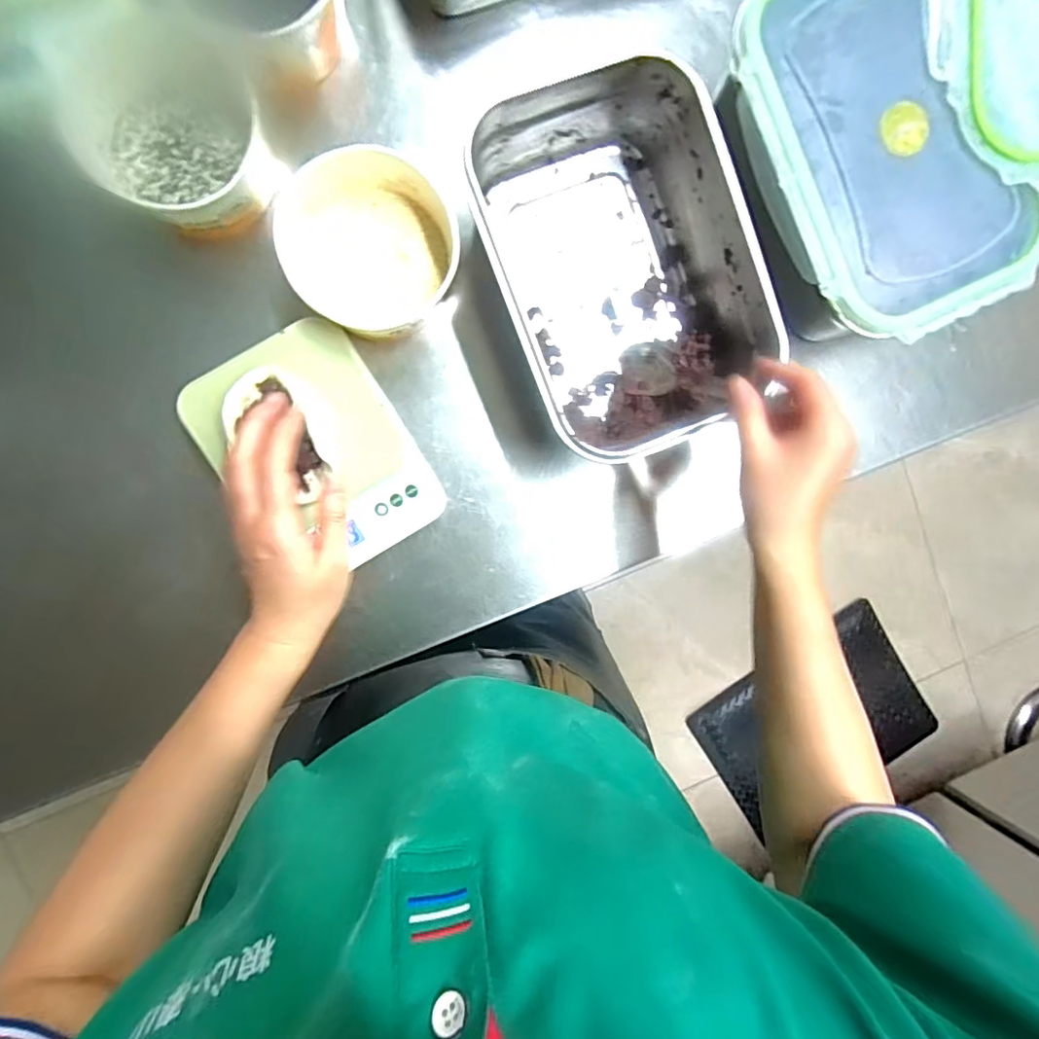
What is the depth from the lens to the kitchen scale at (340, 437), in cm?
44.3
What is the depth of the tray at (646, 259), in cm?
45.4
